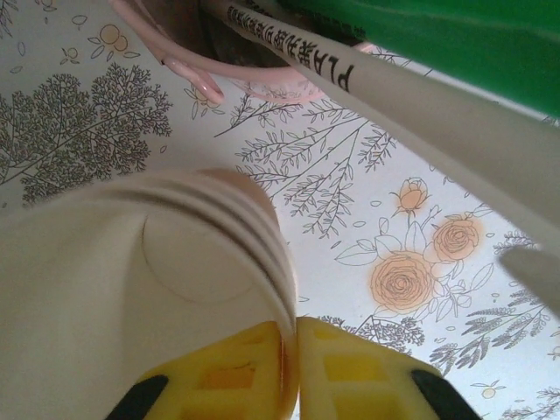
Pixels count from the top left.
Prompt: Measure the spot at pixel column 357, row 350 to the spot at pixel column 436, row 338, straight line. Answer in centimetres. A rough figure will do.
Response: They're about 18 centimetres apart.

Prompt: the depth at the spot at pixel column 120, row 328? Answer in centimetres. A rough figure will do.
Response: Depth: 13 centimetres.

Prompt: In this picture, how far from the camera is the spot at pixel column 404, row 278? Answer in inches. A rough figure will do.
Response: I'd say 8 inches.

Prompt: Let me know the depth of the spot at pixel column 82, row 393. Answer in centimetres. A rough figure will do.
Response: Looks like 10 centimetres.

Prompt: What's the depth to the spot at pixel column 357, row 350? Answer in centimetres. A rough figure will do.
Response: Approximately 7 centimetres.

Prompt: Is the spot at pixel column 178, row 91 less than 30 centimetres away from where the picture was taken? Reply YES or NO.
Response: YES

